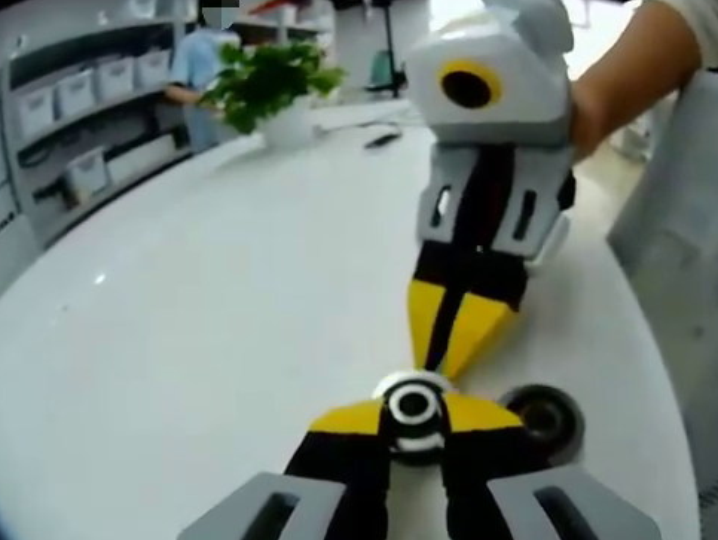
**Question:** What's the depth to point 653,287?
(1) 14.9 inches
(2) 6.8 inches
**Answer:** (2) 6.8 inches

**Question:** What's the z-distance of point 642,426 from the camera?
(1) 3.6 inches
(2) 5.6 inches
**Answer:** (1) 3.6 inches

**Question:** Let me know the depth of point 266,391.
(1) 9.9 inches
(2) 4.3 inches
(3) 6.5 inches
**Answer:** (3) 6.5 inches

**Question:** Looking at this photo, is point 308,417 or point 202,295 farther from where the picture was taken?
(1) point 202,295
(2) point 308,417
**Answer:** (1) point 202,295

**Question:** I want to know how far point 623,238 is from the camera.
(1) 8.5 inches
(2) 5.3 inches
(3) 3.3 inches
(4) 13.5 inches
**Answer:** (1) 8.5 inches

